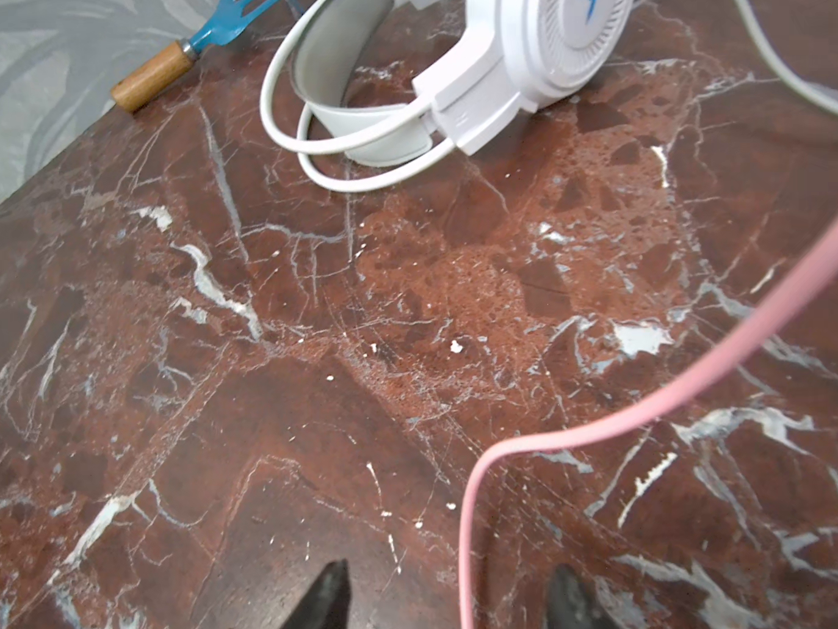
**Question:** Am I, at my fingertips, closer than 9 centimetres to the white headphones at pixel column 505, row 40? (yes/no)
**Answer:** No

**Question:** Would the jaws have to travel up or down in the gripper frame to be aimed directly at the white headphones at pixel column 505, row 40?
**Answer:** Up

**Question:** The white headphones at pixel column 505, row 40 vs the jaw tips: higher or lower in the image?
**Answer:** Higher

